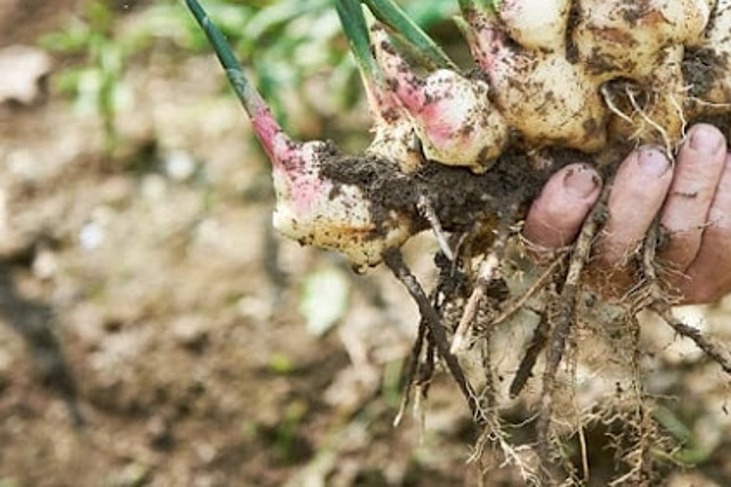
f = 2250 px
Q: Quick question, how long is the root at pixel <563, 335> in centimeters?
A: Taking its longest dimension, the root at pixel <563, 335> measures about 10.3 cm.
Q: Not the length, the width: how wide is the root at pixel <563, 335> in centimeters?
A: In reality, the root at pixel <563, 335> is 0.6 cm wide.
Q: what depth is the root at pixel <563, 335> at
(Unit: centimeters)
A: The root at pixel <563, 335> lies at roughly 77.8 cm from the camera.
